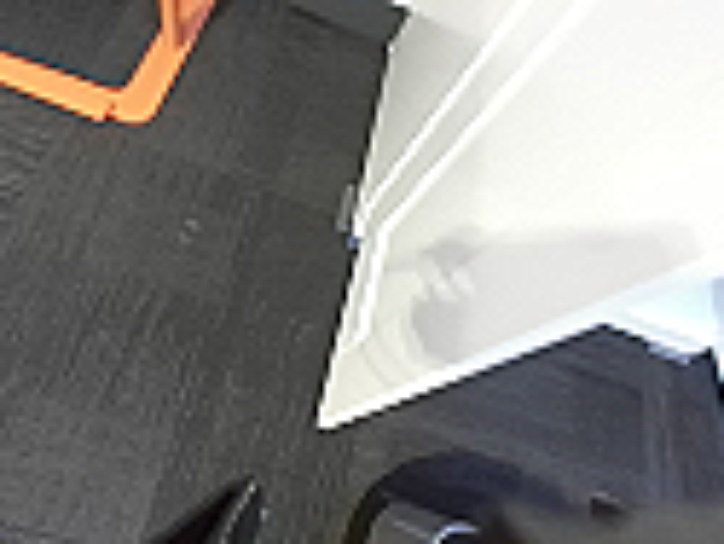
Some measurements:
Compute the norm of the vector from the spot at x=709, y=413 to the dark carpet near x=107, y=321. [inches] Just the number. 46.8
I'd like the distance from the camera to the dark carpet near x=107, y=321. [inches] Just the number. 29.5
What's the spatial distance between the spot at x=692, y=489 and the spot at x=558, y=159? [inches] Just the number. 36.7
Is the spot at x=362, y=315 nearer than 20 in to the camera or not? No.
